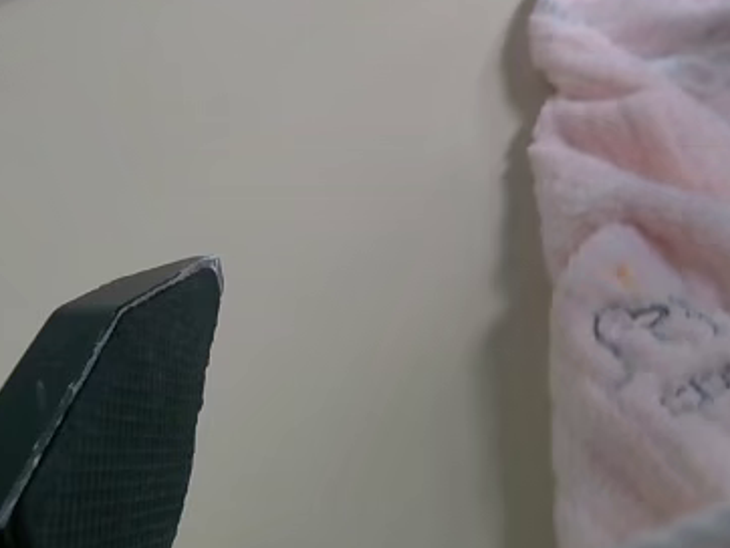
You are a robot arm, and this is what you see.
Q1. From where the camera stands, is pixel (124, 436) or pixel (716, 208) closer?
A1. pixel (124, 436)

Q2. What's the as-the-crow-flies distance from pixel (462, 190) to pixel (182, 468)? Answer in mm.
A2. 237 mm

Q3. What distance separates pixel (198, 357) from the camera? Answer in mm.
A3. 97 mm

Q4. I'd like to know which is nearer the camera: pixel (587, 164) or pixel (182, 468).
A4. pixel (182, 468)

Q5. Looking at this photo, is pixel (17, 393) farther from the camera than pixel (462, 190)?
A5. no

